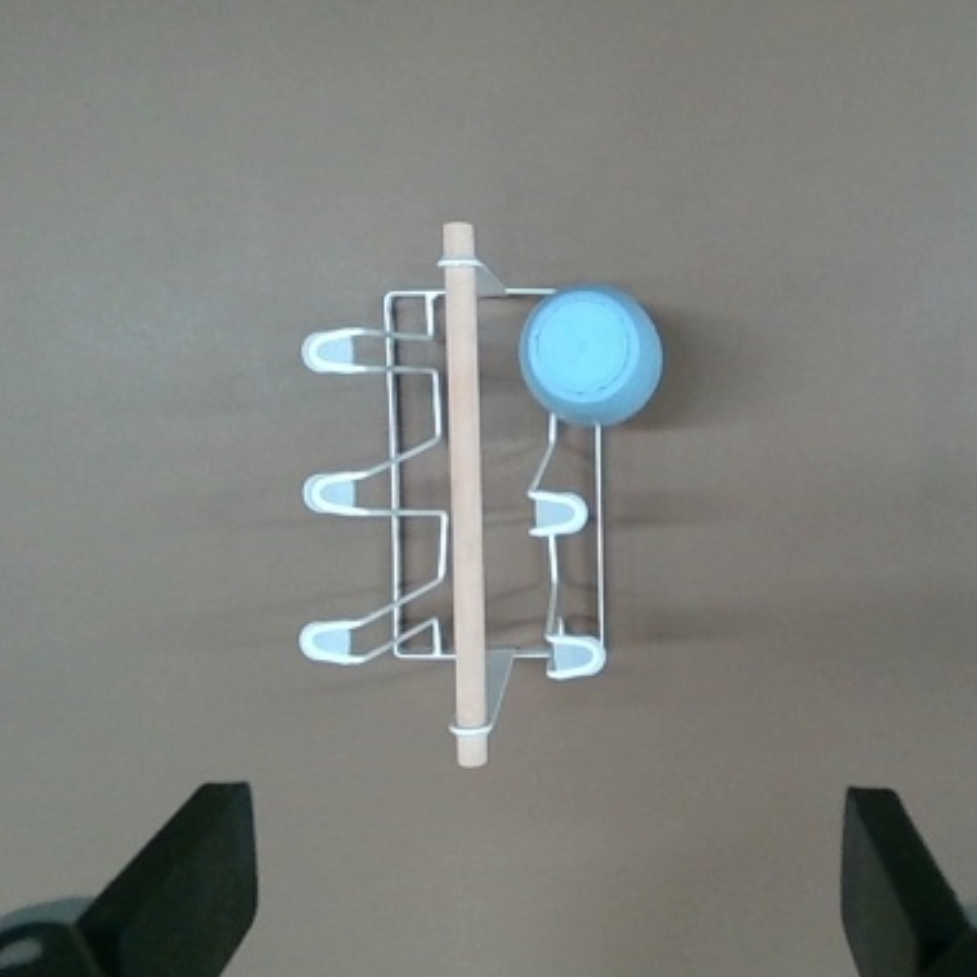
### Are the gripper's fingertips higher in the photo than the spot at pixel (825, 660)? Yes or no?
no

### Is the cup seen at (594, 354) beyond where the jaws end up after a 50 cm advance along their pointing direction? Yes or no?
no

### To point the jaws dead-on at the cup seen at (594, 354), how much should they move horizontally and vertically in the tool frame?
0.2 cm to the right and 8.9 cm up

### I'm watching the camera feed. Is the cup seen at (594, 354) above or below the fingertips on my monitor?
above

